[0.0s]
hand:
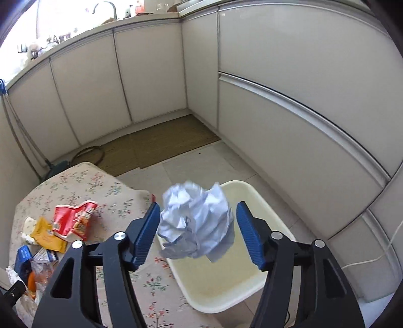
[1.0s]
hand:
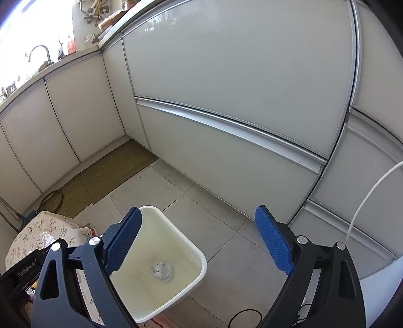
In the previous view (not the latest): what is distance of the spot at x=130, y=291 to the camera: Its depth is about 4.1 cm.
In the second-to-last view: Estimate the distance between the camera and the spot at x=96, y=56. It's roughly 55.2 cm from the lens.
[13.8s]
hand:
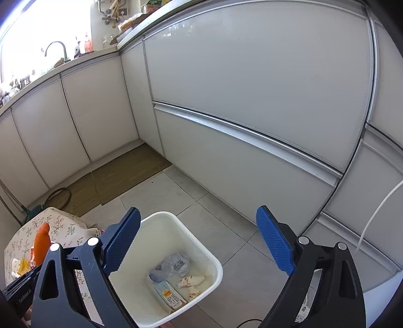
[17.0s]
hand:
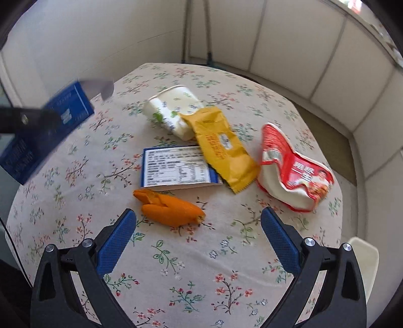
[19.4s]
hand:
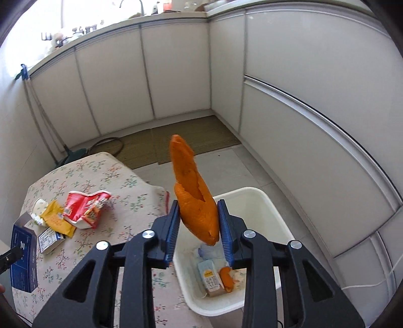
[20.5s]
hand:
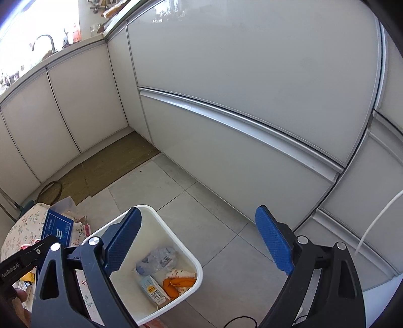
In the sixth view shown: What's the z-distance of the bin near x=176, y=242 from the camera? It's roughly 26.9 cm from the lens.
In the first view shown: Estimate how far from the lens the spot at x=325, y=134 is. It's 29.8 cm away.
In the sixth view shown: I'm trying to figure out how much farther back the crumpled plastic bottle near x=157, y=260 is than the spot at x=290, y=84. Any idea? Approximately 22.2 cm.
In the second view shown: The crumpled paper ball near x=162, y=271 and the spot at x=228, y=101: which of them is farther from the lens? Farther: the crumpled paper ball near x=162, y=271
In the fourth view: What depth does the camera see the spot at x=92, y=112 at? 11.9 cm from the camera.
